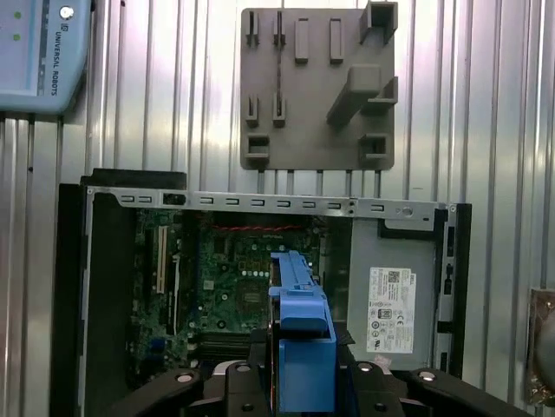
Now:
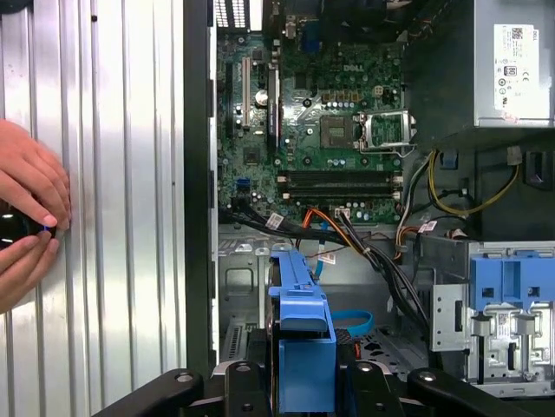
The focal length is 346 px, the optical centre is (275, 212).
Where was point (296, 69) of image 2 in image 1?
[215, 234]
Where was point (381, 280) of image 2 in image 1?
out of view
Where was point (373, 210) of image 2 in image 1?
hidden
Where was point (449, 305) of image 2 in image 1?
out of view
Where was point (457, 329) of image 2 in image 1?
out of view
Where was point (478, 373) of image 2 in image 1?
out of view
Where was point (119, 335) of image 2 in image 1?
out of view
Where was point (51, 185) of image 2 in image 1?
out of view
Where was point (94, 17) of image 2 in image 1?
[30, 169]
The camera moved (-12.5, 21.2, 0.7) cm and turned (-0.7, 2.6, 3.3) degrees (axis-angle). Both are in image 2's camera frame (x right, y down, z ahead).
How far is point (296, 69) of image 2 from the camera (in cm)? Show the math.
Same point in image 1: (215, 234)
Lens distortion: small
Corrected for the turn = (215, 234) rotated by (0.7, -2.6, -3.3) degrees = (200, 234)
Shift in y = 234 - 69 = 165 px
Pixels from centre = 234 - 212 = 22 px
Depth = (focal length * move down - pixels from centre * move ahead) / shift = (346 * 21.2 - 22 * 0.7) / 165 = (7335.2 - 15.4) / 165 = 7319.8 / 165 = 44.4 cm
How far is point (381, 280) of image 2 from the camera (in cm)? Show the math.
Same point in image 1: out of view, so can't triangulate
Depth: about 47.0 cm
